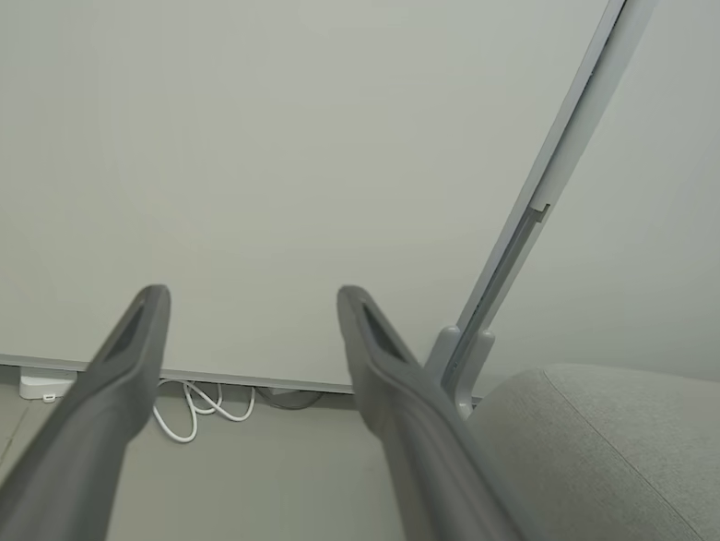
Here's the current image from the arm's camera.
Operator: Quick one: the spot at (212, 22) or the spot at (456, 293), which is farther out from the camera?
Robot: Comparing the spot at (456, 293) with the spot at (212, 22), the object at greater depth is the spot at (456, 293).
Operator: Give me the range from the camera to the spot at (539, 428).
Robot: The camera's distance to the spot at (539, 428) comes out to 589 millimeters.
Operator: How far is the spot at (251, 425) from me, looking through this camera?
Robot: The camera is separated from the spot at (251, 425) by 814 millimeters.
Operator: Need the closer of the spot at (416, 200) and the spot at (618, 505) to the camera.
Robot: When the spot at (416, 200) and the spot at (618, 505) are compared by distance to the camera, the closer is the spot at (618, 505).
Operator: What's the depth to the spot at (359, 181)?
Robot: Along the camera's viewing axis, the spot at (359, 181) is 708 millimeters out.
